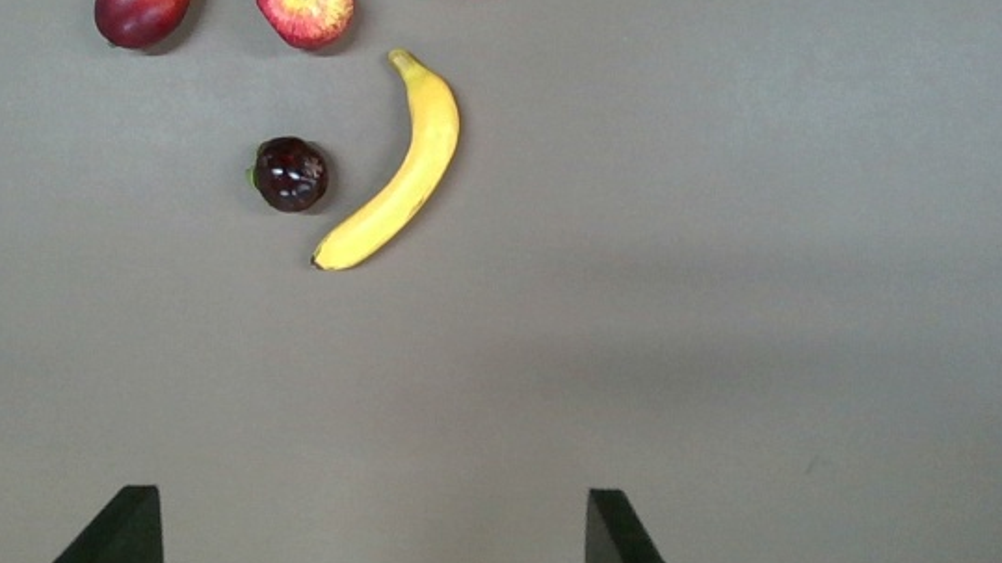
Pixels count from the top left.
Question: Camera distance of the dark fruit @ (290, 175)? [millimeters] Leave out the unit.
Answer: 565

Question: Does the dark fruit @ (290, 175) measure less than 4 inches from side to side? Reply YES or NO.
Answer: YES

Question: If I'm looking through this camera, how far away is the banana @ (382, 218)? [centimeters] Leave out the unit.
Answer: 58.2

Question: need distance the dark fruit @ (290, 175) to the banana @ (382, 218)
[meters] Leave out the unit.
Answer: 0.080

